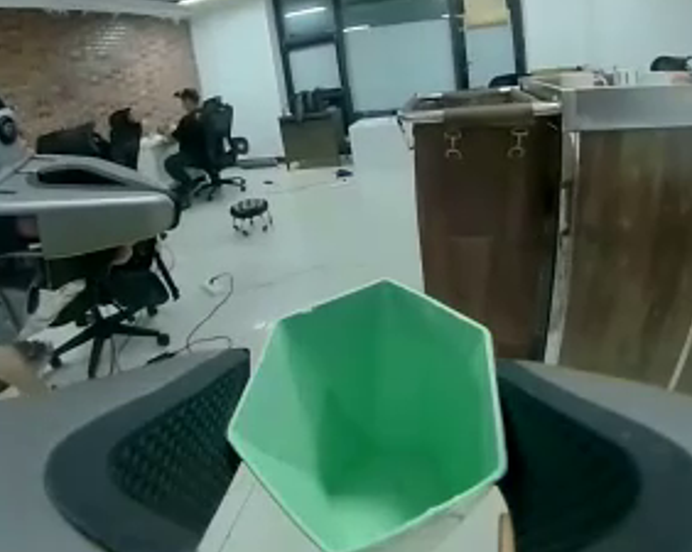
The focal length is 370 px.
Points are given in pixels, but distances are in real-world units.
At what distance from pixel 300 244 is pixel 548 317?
84.29 inches

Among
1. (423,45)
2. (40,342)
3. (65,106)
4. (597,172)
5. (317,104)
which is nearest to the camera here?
(597,172)

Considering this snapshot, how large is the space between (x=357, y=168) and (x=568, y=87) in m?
3.879

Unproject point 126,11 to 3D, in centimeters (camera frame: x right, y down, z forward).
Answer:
(-279.1, -304.6, 339.0)

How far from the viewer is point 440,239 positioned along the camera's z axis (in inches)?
31.58

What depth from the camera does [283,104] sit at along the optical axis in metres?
4.996

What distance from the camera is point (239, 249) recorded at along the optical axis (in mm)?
2832

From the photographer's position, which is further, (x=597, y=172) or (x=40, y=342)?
(x=40, y=342)

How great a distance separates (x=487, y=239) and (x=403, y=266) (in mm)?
1461

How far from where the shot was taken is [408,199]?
323.5 cm

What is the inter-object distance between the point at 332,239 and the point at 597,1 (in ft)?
13.273

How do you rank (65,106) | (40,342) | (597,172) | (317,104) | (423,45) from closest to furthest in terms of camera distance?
1. (597,172)
2. (40,342)
3. (65,106)
4. (423,45)
5. (317,104)

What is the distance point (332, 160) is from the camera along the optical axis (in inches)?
186.98

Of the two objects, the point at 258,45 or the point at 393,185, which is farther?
the point at 258,45

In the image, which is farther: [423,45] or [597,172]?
[423,45]

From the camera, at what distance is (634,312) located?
717mm

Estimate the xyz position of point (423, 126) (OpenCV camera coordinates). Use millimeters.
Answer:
(151, -286, 664)

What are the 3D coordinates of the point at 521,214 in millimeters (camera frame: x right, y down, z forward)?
(359, -114, 705)

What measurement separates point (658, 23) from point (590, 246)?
10.172ft

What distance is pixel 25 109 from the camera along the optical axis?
8.958 feet

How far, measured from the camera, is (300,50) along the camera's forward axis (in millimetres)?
4702

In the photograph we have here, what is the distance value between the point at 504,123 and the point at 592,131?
167 mm

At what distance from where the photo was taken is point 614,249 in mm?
655
